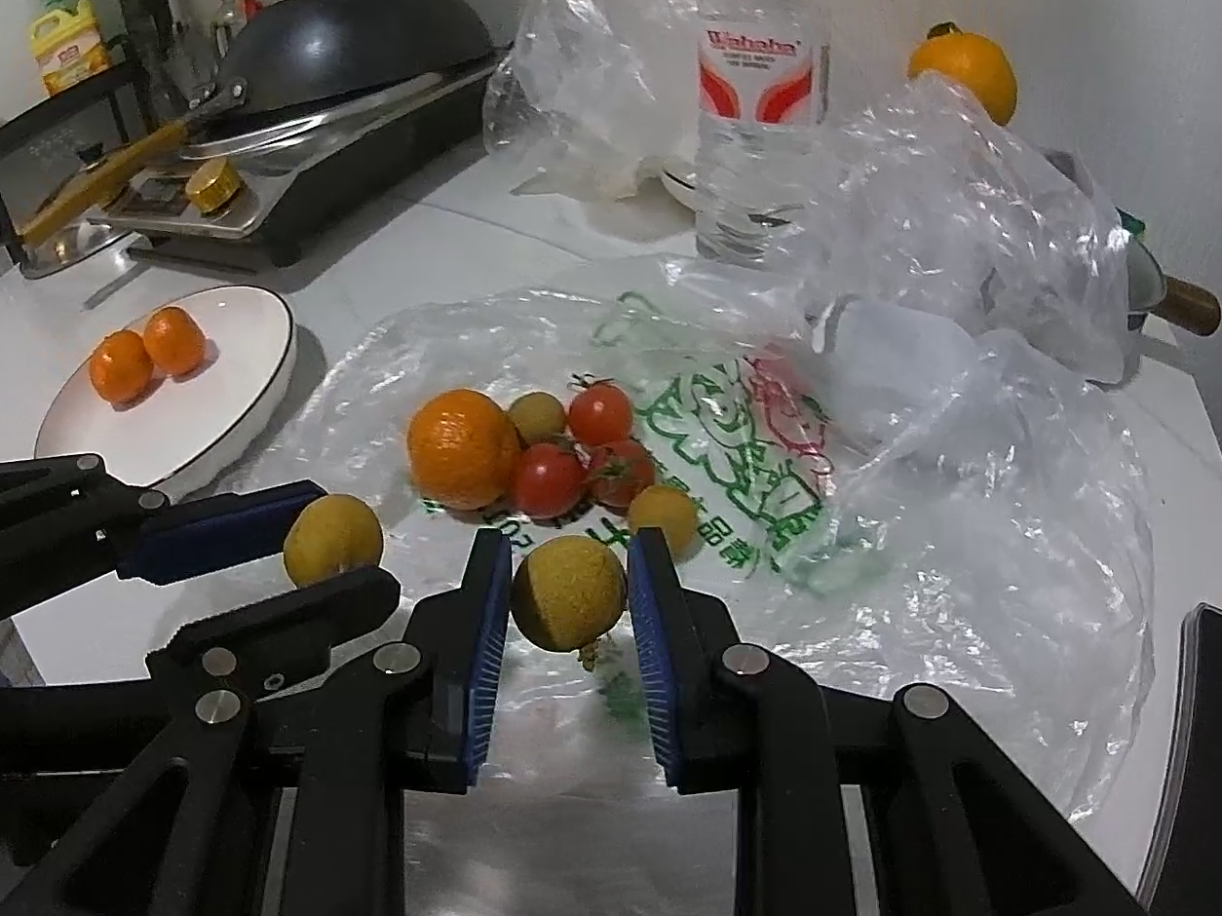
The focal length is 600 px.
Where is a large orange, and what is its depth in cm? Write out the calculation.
Position in the image: (462, 447)
Edges: (443, 508), (481, 393)
Span in the image = sqrt((481 - 443)**2 + (508 - 393)**2) = 121 px
Real span ~ 4.5 cm
Depth = focal length * real span / span in the image = 600 * 4.5 / 121 = 22.3 cm
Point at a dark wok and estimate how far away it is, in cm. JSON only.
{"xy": [353, 33], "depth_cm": 44.1}
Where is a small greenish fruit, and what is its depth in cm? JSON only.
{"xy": [538, 415], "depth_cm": 24.2}
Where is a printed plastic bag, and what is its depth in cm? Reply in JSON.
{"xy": [733, 433], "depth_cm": 23.9}
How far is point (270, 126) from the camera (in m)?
0.417
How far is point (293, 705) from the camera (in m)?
0.071
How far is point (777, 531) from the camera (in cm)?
21.0
